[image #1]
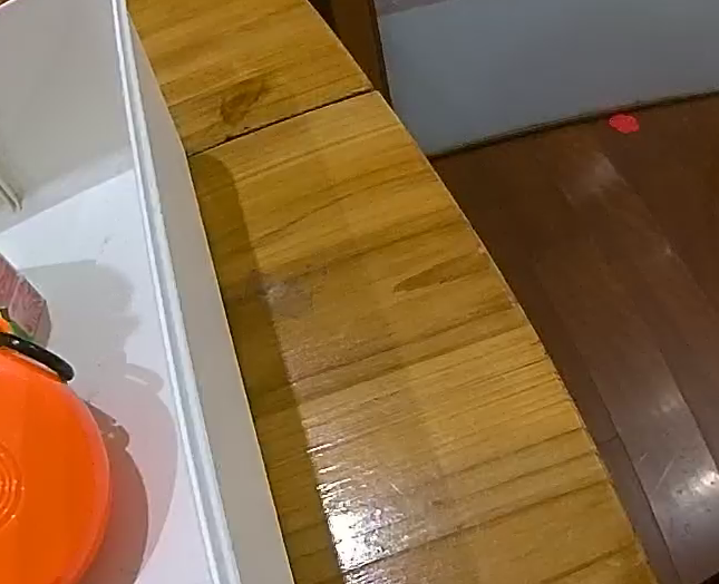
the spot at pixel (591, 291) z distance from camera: 39 inches
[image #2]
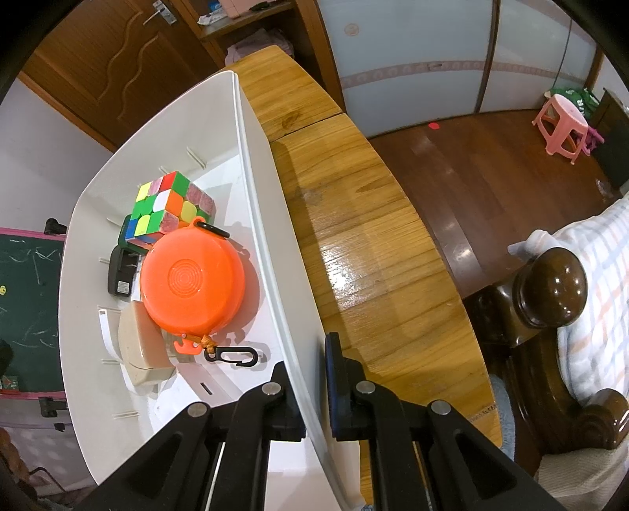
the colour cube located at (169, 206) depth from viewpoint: 6 inches
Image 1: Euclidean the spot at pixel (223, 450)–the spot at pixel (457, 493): 3 inches
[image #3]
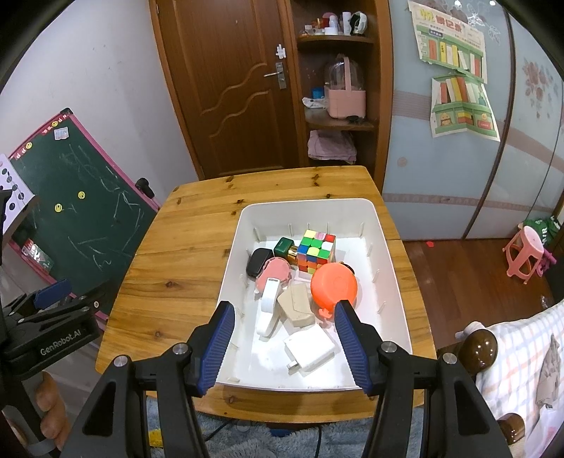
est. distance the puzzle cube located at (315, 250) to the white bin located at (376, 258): 4 inches
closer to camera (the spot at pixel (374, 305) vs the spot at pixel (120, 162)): the spot at pixel (374, 305)
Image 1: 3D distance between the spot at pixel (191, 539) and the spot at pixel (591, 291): 36 inches
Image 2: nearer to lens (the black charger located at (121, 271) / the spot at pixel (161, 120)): the spot at pixel (161, 120)
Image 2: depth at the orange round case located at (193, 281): 5 inches
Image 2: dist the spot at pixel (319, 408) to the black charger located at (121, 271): 10 inches
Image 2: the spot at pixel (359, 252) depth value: 7 inches
